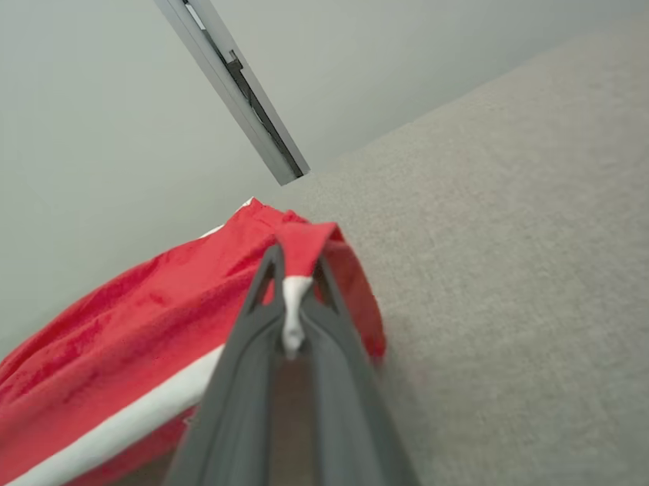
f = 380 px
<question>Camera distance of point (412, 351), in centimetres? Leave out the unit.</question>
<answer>18.6</answer>
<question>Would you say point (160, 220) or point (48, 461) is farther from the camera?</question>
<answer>point (160, 220)</answer>
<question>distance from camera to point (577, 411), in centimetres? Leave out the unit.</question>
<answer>14.0</answer>
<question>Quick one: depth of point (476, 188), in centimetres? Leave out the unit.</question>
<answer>25.3</answer>
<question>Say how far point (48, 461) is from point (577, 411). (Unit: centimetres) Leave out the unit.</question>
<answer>19.7</answer>
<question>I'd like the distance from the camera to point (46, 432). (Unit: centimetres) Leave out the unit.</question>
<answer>14.5</answer>
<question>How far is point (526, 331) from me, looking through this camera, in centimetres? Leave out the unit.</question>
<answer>16.9</answer>
